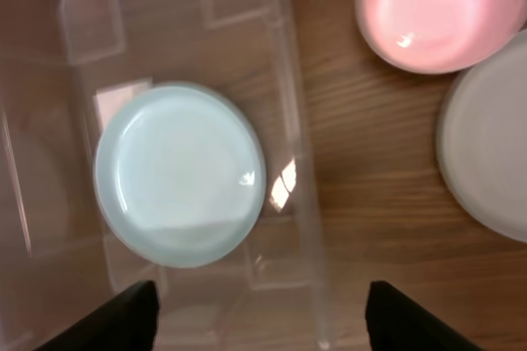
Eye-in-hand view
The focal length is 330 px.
Measured from the camera, the container at (34, 55) is 34 centimeters away.
The real-world width of the plate at (180, 169) is close to 18 centimeters.
The distance between the lens and the plate at (180, 169) is 34 centimeters.
